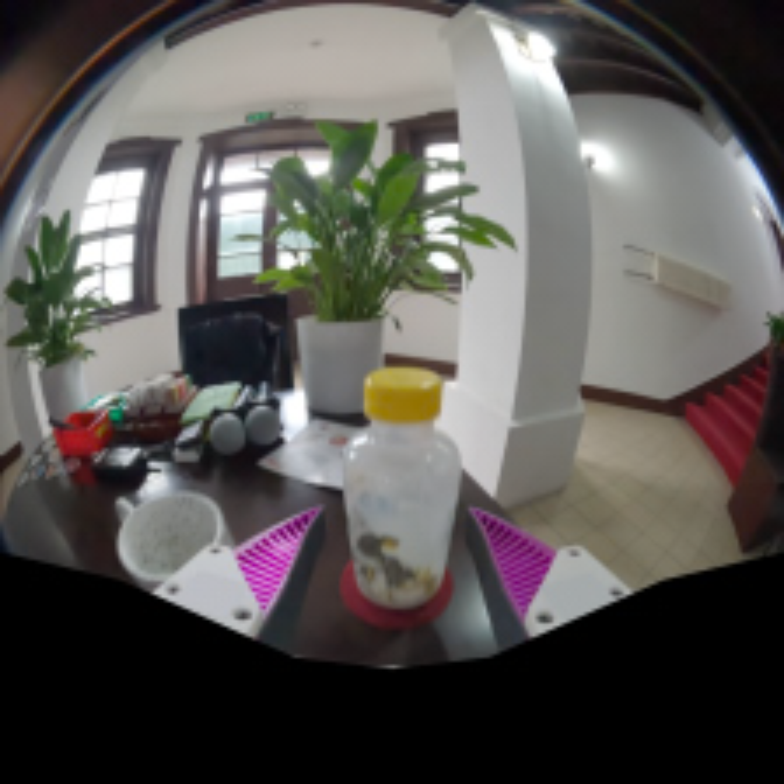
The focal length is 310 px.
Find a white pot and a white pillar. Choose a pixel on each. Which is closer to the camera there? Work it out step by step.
White pot: pixel (337, 358), depth ≈ 47.9 cm
White pillar: pixel (512, 411), depth ≈ 110.8 cm
Depths: 47.9 < 110.8
Closer: white pot
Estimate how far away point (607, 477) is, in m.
1.36
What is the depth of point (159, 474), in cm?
31.3
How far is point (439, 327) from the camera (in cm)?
312.3
